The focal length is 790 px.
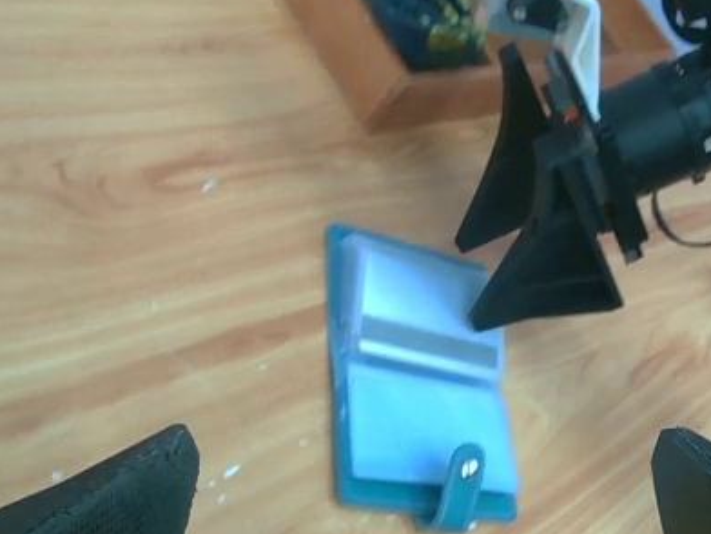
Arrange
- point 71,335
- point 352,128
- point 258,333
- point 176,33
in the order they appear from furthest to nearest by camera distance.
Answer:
point 352,128 > point 176,33 > point 258,333 > point 71,335

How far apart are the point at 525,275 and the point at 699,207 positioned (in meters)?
0.351

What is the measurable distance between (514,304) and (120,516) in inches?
12.43

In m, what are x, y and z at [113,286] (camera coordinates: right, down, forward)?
(-0.107, 0.009, 0.360)

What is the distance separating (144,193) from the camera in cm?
39.5

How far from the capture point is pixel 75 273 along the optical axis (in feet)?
1.167

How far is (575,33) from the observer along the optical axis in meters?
0.337

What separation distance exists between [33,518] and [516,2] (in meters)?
0.290

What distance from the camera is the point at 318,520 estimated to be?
0.345 m

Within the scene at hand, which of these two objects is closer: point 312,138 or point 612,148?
point 612,148

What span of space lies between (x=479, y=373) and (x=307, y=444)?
104 millimetres

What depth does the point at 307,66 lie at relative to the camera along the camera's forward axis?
504 millimetres

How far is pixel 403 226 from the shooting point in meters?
0.471

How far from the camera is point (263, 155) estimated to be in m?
0.447

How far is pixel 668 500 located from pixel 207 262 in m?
0.291

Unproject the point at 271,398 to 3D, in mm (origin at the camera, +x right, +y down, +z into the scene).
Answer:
(-39, 62, 368)

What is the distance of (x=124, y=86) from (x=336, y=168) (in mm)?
122

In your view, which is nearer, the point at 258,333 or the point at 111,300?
the point at 111,300

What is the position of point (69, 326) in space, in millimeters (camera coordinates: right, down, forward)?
(-120, 26, 341)

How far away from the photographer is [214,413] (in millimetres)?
351

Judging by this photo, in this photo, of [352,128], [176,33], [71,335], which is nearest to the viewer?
[71,335]

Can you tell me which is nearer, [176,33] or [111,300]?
[111,300]

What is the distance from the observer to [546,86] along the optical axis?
361mm
